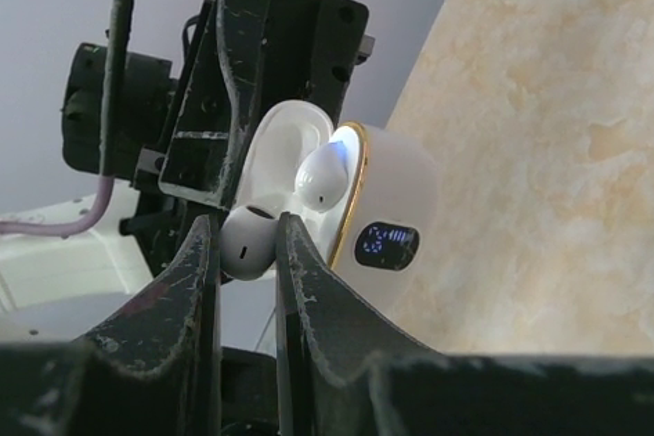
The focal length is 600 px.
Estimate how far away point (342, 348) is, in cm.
7.2
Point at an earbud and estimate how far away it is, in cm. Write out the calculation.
Position in the image: (321, 177)
Opposite edges: (301, 200), (345, 156)
Apparent span = √((345 - 301)² + (200 - 156)²) = 62 px
Physical span ≈ 1.6 cm
Depth = focal length × physical span / apparent span = 600 × 1.6 / 62 = 15.5 cm
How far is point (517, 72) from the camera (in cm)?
51.1
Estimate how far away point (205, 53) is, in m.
0.248
